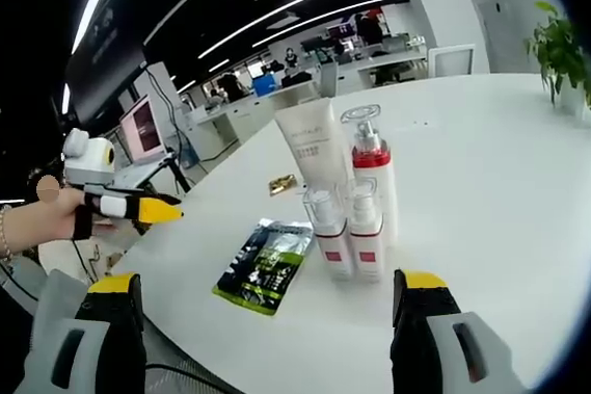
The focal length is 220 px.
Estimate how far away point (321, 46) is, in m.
4.383
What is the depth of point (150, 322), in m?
0.263
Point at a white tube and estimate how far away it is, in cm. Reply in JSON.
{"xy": [310, 128], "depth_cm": 20.3}
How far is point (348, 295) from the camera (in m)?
0.203
